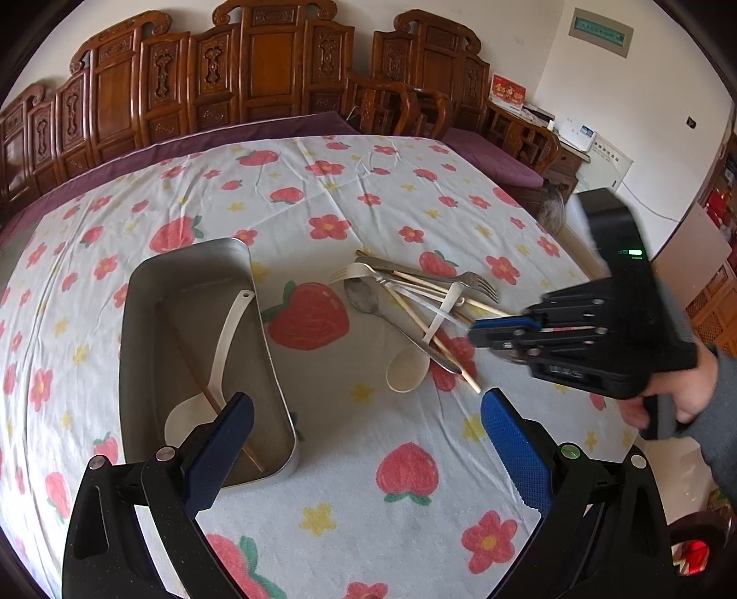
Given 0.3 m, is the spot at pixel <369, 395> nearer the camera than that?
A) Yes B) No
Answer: A)
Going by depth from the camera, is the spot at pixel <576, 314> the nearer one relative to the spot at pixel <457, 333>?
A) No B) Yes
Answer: B)
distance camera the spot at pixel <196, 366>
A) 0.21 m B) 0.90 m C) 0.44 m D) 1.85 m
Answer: A)
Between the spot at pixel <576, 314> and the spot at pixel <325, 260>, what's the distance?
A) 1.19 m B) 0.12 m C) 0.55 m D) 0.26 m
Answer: D)
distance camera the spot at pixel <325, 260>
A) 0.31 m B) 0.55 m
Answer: A)
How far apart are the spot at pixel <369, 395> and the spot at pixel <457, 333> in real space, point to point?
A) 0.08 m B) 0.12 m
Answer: B)
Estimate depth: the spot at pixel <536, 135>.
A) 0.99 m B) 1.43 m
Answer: A)
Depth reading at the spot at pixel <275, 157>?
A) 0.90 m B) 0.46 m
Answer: B)
